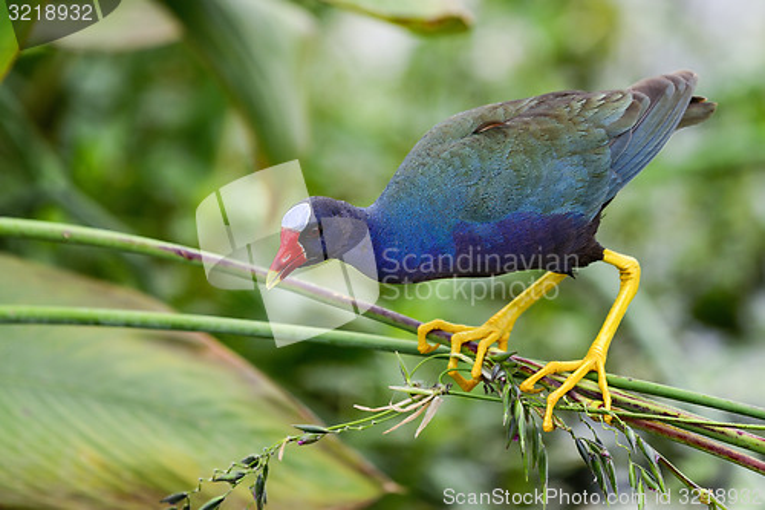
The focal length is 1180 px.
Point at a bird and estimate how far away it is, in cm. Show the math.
Position in the image: (505, 209)
Endpoints: (270, 288), (713, 111)
Apparent span = sqrt((713 - 270)^2 + (288 - 111)^2) = 477 px
Physical span: about 28.0 cm
Depth = focal length * physical span / apparent span = 1180 * 28.0 / 477 = 69.3 cm
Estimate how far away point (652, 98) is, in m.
0.756
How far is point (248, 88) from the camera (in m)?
0.863
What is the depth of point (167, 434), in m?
0.737
